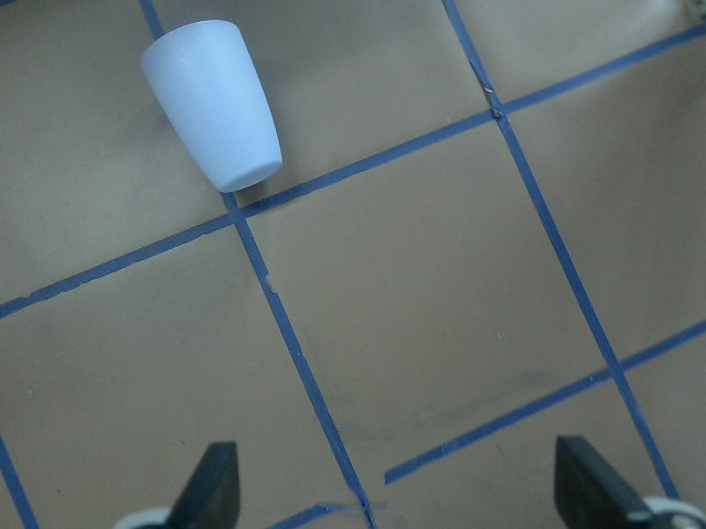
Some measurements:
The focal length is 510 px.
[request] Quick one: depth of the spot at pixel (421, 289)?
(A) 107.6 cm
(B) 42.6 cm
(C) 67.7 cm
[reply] B
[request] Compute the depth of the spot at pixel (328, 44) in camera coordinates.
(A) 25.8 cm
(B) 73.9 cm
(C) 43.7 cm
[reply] C
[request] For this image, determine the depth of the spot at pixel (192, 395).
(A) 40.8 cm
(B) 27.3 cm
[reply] A
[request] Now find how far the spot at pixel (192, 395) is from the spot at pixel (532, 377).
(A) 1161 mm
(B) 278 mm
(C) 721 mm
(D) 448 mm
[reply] B
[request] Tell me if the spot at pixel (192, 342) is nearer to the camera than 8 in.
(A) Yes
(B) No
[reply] B
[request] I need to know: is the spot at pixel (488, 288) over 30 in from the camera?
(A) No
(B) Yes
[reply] A
